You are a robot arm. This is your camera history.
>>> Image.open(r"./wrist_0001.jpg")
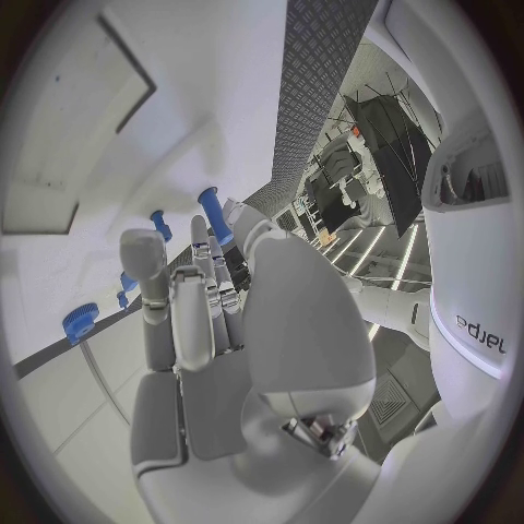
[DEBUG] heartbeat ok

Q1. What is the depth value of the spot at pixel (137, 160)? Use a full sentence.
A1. In camera coordinates, the spot at pixel (137, 160) has a depth of 5.2 cm.

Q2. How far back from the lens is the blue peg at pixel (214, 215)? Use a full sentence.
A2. The blue peg at pixel (214, 215) appears at a camera distance of 12.4 cm.

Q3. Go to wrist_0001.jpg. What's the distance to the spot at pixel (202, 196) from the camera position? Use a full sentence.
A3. From the lens, the spot at pixel (202, 196) is about 12.6 cm away.

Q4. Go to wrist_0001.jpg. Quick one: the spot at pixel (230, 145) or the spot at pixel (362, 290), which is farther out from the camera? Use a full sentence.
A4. Comparing how far the spot at pixel (362, 290) and the spot at pixel (230, 145) are from the camera, the farther is the spot at pixel (362, 290).

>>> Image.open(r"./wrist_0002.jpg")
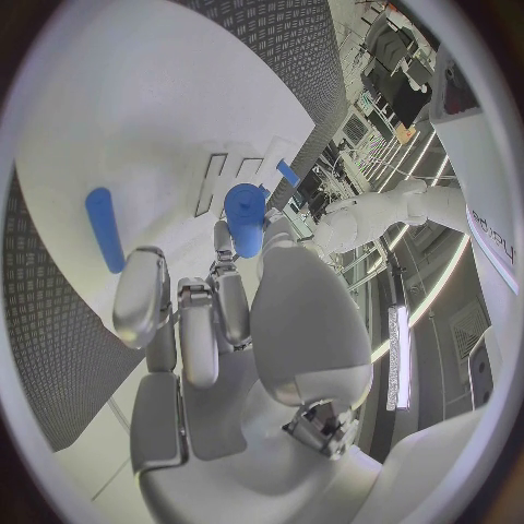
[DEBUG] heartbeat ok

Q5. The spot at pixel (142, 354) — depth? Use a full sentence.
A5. The range from the camera to the spot at pixel (142, 354) is 28.5 cm.

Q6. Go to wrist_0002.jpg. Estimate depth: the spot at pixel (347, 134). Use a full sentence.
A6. The estimated depth of the spot at pixel (347, 134) from the camera is 177.4 cm.

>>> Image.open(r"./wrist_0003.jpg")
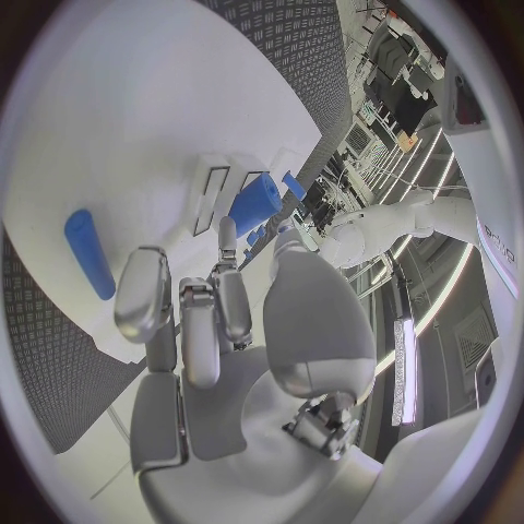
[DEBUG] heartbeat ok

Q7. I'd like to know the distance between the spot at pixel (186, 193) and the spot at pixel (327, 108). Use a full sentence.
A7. In the real scene, the spot at pixel (186, 193) and the spot at pixel (327, 108) are separated by 25.7 cm, point to point.

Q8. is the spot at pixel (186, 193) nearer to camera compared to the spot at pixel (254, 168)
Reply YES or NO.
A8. YES

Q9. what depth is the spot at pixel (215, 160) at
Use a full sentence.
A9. The spot at pixel (215, 160) has a depth from the camera of 9.0 cm.

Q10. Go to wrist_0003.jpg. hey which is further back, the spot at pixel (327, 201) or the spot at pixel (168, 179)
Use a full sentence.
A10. Checking the spot at pixel (327, 201) against the spot at pixel (168, 179), the farther from the camera turns out to be the spot at pixel (327, 201).

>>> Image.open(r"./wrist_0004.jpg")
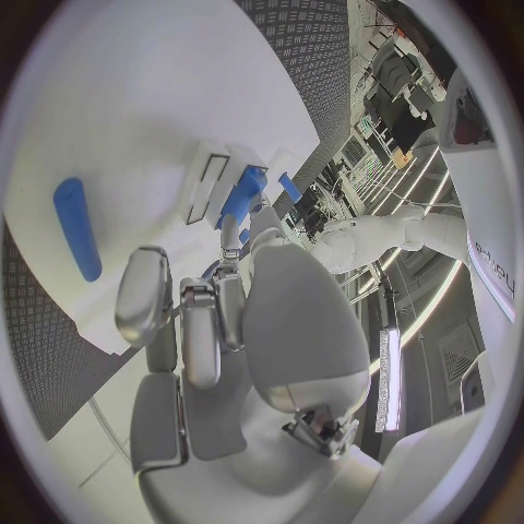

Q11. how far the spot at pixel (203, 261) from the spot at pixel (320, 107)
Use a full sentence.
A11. The distance separating the spot at pixel (203, 261) and the spot at pixel (320, 107) is roughly 27.2 cm.

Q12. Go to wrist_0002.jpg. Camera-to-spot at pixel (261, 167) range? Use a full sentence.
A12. Measured from the camera, the spot at pixel (261, 167) is 19.7 cm away.

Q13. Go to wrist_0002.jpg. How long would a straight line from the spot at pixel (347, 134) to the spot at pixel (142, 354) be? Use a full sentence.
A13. The spot at pixel (347, 134) and the spot at pixel (142, 354) are 294.5 cm apart.

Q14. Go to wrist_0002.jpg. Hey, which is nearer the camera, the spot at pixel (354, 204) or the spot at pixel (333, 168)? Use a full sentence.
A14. Checking the spot at pixel (354, 204) against the spot at pixel (333, 168), the one with less depth is the spot at pixel (354, 204).

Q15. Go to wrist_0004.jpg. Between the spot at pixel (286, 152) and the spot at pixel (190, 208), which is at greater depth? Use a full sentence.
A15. Comparing the spot at pixel (190, 208) and the spot at pixel (286, 152), the more distant object is the spot at pixel (286, 152).

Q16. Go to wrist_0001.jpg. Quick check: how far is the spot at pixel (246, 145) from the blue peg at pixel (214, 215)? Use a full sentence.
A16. The direct distance between the spot at pixel (246, 145) and the blue peg at pixel (214, 215) works out to 5.7 cm.

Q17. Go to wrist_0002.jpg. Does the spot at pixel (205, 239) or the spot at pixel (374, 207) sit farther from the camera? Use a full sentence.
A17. Of the spot at pixel (205, 239) and the spot at pixel (374, 207), the more distant from the viewpoint is the spot at pixel (374, 207).

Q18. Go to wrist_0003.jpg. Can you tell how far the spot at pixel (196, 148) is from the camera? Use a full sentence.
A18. The z-distance from the camera to the spot at pixel (196, 148) is 7.7 cm.

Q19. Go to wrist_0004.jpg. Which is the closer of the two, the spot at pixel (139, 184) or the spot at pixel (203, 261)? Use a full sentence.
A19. Comparing the spot at pixel (139, 184) and the spot at pixel (203, 261), the smaller distance from the camera belongs to the spot at pixel (139, 184).

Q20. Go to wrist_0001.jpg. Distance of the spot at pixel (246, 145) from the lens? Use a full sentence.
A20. The range from the camera to the spot at pixel (246, 145) is 11.1 cm.

